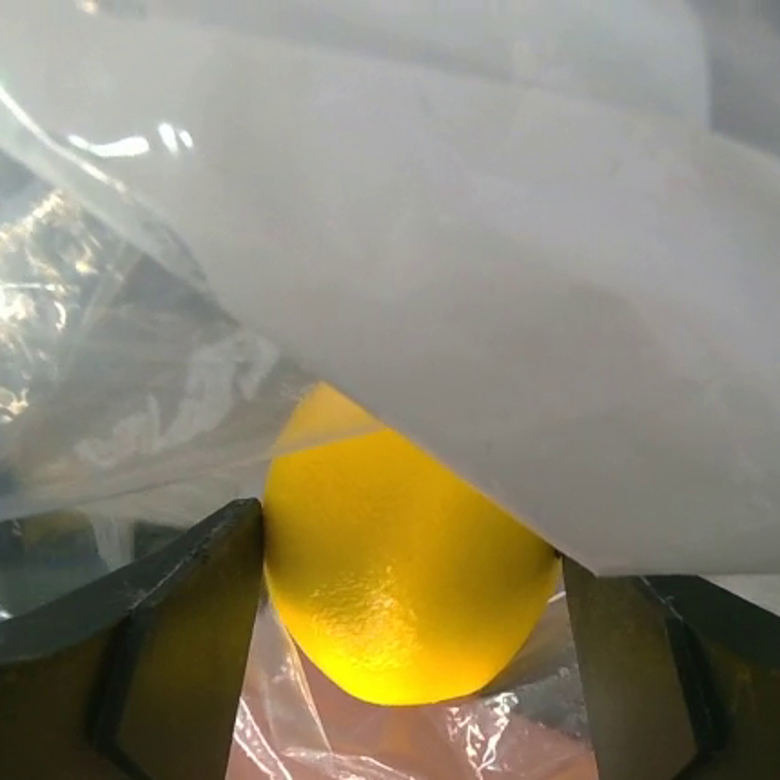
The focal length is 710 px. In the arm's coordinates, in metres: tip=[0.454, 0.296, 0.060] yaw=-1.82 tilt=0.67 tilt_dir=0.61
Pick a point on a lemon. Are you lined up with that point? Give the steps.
Lemon: pixel (398, 599)
Going straight down, the gripper lands at: (413, 520)
Error right in the picture ≈ 0.005 m, ignoring height (the point only appears left of the landing spot because of the viewpoint)
Error up in the picture ≈ -0.009 m
Picture right, in the arm's axes = (cos(yaw), sin(yaw)) = (cos(-1.82), sin(-1.82)) = (-0.247, -0.969)
Picture up, in the arm's axes = (-sin(yaw), cos(yaw)) = (0.969, -0.247)
Move = error right × picture right + error up × picture up = 0.005 × (-0.247, -0.969) + (-0.009) × (0.969, -0.247) = (-0.010, -0.003) m
Target = tip + move = (0.454, 0.296) + (-0.010, -0.003) = (0.444, 0.293) m
Length of the move = √((-0.010)² + (-0.003)²) = 0.010 m
Lined up (within 0.02 m)? 0.010 < 0.02, so yes
